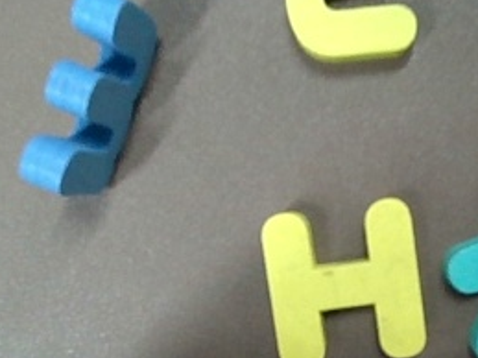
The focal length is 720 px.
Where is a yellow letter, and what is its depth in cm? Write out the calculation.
Pixel: (307, 288)
Endpoints: (269, 296), (417, 275)
Size in pixels = √((417 - 269)² + (296 - 275)²) = 149 px
Actual size ≈ 2.9 cm
Distance from the camera = focal length × actual size / size in pixels = 720 × 2.9 / 149 = 14.0 cm
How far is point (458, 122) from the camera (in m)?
0.142
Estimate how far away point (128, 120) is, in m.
0.141
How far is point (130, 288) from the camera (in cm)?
14.8
